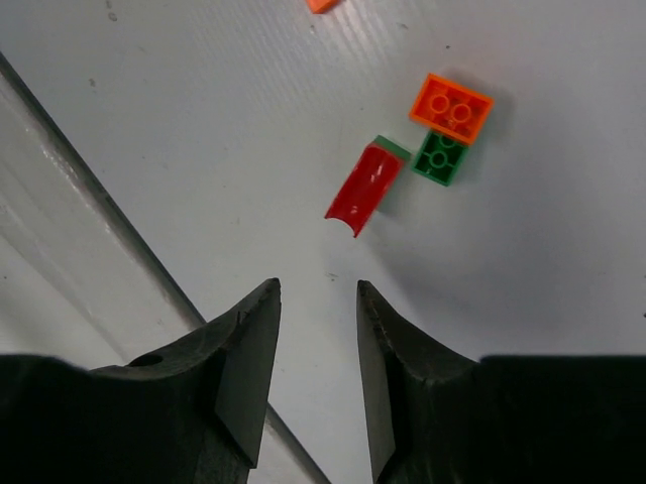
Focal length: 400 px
Operator: To spot the green brick at (438,160) near the end of an edge-to-edge sweep of the photo, should the sweep begin at the left or right edge?
A. right B. left
Robot: B. left
Operator: Seen from the wrist camera, if the green brick at (438,160) were carried over to a box held by the gripper, which way would the green brick at (438,160) move, right or left?
A. left B. right
Robot: A. left
